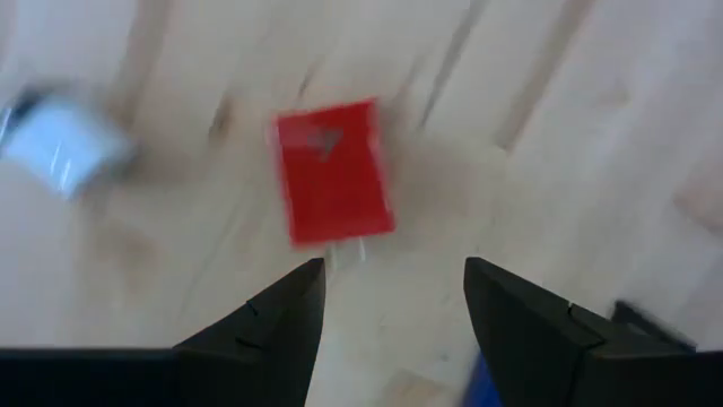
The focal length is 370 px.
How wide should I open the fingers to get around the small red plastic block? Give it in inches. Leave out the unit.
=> 1.5
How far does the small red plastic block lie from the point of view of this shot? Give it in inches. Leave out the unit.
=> 5.4
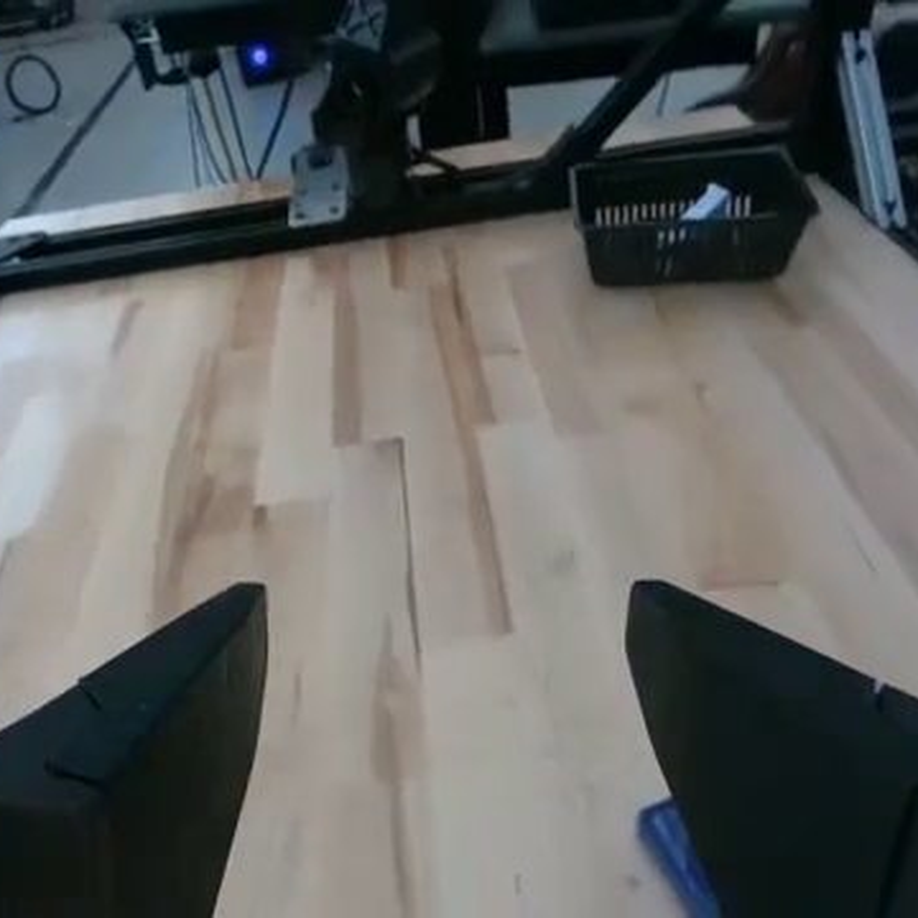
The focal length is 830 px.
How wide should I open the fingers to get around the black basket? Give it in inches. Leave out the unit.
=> 5.7
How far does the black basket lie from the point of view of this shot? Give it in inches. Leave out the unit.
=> 22.1
